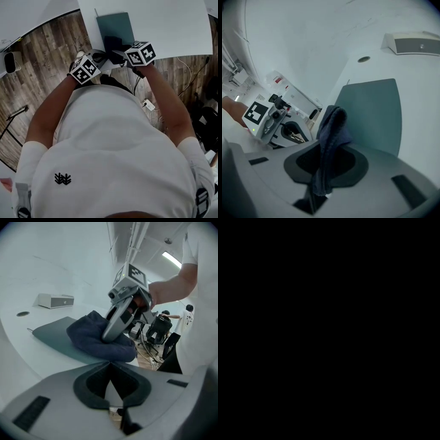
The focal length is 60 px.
dist the spot at pixel <378, 132> to the teal notebook located at <374, 110>?
37 millimetres
distance from camera to the spot at pixel <378, 104>?
98 millimetres
what depth is the teal notebook located at <374, 110> at
98 millimetres
What distance is the spot at pixel <308, 121> from the camera at?
1581 millimetres
Quick one: depth of the spot at pixel <378, 132>?
77 millimetres
Give the 3D distance separating the spot at pixel <378, 104> and the spot at pixel <304, 113>.
1374 millimetres
Estimate how far from the lens the spot at pixel <276, 123> is.
128 millimetres
Estimate how far from the lens the spot at pixel <304, 113> is.
1307 millimetres
